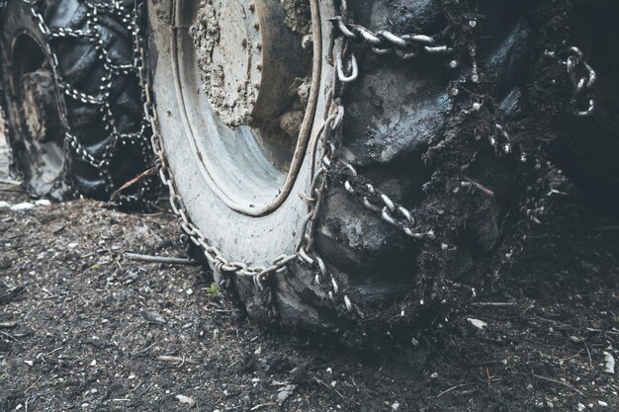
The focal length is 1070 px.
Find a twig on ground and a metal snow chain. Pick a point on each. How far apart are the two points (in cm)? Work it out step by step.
Twig on ground: pixel (160, 259), depth ≈ 225.4 cm
Metal snow chain: pixel (178, 203), depth ≈ 217.8 cm
Offset across the image ≈ 12.8 cm
Depth offset = 225.4 − 217.8 = 7.6 cm
Total distance = √(offset across the image² + depth offset²) = √(12.8² + 7.6²) = 14.9 cm
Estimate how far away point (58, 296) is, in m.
2.134
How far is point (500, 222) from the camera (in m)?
1.736
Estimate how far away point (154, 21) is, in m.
2.182
